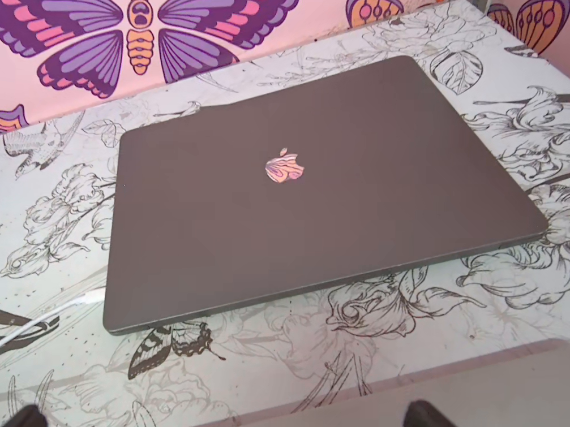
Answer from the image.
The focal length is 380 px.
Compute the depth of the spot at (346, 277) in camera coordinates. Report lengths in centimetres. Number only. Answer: 26.3
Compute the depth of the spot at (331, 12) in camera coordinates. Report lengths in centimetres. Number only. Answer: 49.4
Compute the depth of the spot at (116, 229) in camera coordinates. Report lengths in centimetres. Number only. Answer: 30.7
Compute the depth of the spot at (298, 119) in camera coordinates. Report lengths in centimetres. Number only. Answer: 36.4
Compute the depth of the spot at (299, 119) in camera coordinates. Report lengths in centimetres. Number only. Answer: 36.3
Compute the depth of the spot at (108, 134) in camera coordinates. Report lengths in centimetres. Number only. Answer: 41.1
